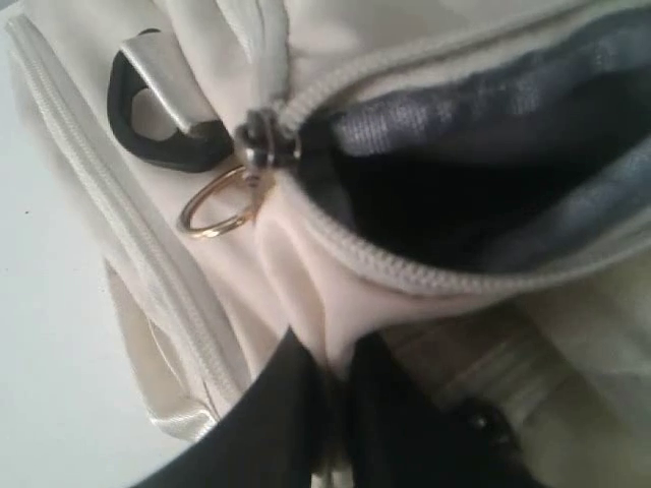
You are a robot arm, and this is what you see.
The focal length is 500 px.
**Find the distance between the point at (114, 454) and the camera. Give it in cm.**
24

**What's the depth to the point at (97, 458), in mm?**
237

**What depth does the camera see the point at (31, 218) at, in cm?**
30

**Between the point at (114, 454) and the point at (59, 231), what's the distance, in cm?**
13

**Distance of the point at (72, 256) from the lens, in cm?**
29

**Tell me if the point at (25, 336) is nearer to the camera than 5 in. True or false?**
False

